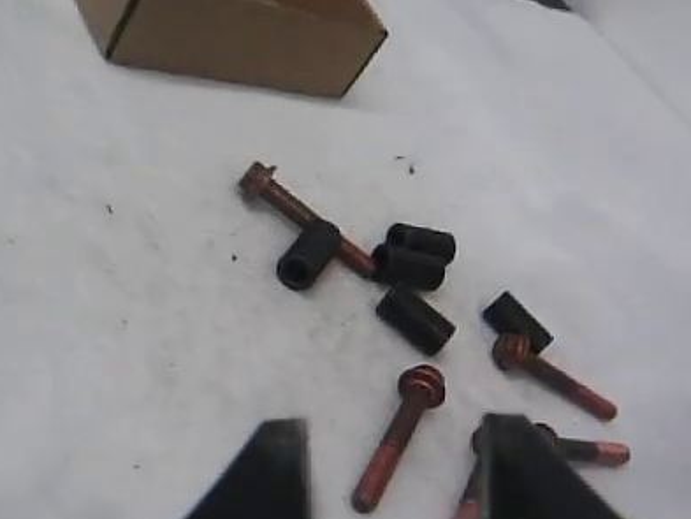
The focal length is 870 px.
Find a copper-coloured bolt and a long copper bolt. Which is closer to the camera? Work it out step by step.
Copper-coloured bolt: pixel (510, 349), depth ~ 38.1 cm
Long copper bolt: pixel (421, 384), depth ~ 33.1 cm
Comparison: 33.1 < 38.1
Closer: long copper bolt
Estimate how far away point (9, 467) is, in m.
0.241
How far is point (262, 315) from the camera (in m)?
0.329
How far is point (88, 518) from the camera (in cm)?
24.2
